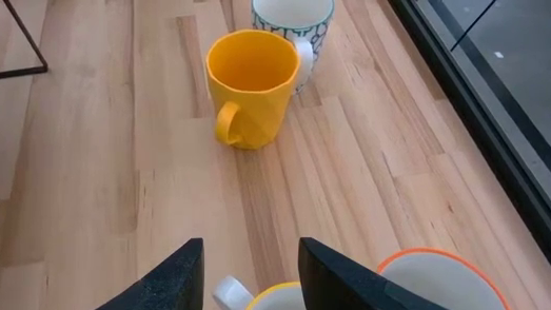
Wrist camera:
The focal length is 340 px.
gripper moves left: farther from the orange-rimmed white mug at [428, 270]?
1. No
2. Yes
2.
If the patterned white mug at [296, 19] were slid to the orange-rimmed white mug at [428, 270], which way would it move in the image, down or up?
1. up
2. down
2.
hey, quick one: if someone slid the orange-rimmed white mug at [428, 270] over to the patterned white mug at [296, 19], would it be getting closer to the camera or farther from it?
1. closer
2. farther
2.
